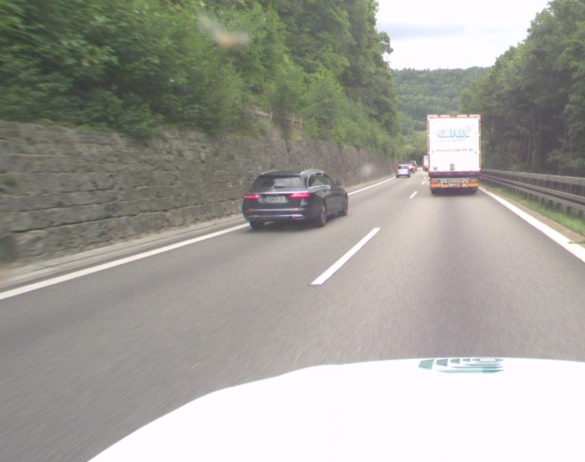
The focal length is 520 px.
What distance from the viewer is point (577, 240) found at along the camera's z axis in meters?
9.17

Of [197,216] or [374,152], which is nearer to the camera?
[197,216]

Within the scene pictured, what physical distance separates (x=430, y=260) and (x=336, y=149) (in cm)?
2776

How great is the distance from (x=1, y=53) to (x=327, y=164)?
22412mm

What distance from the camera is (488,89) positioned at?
2188 inches

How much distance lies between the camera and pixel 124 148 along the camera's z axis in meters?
12.9

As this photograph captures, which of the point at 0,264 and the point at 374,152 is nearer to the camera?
the point at 0,264

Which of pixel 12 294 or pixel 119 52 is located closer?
pixel 12 294

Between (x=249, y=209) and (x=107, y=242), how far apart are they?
265 cm

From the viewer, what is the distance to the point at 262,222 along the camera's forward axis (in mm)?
11950

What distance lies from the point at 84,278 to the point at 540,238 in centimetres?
784

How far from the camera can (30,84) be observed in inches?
435

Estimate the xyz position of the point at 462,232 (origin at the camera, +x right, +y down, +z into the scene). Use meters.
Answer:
(3.83, 0.11, 11.36)

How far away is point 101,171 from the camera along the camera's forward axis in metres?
12.2

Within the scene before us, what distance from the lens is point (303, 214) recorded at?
12.1 meters

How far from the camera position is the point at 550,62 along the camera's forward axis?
24821 millimetres

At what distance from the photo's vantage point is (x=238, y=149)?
62.7 feet

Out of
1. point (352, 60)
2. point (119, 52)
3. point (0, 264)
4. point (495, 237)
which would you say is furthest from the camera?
point (352, 60)

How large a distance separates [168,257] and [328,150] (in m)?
23.1

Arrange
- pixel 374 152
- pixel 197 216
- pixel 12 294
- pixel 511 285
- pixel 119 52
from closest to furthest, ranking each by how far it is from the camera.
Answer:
pixel 511 285 < pixel 12 294 < pixel 119 52 < pixel 197 216 < pixel 374 152

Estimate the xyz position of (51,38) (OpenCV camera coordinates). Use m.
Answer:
(-4.38, -3.71, 11.47)

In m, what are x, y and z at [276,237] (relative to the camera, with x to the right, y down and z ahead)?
(-0.23, 0.14, 12.52)

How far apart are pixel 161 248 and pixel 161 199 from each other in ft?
7.47
